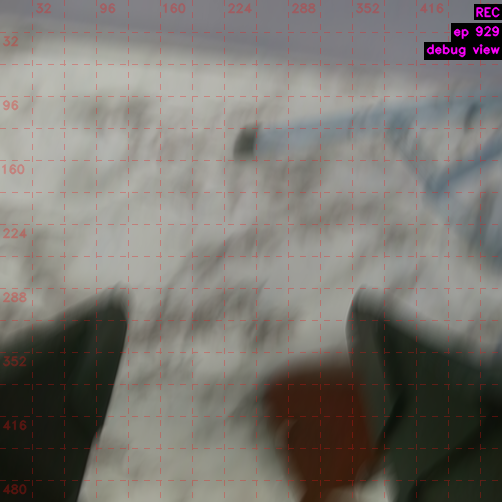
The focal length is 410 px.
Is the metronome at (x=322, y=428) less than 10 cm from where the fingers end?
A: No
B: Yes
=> A: No
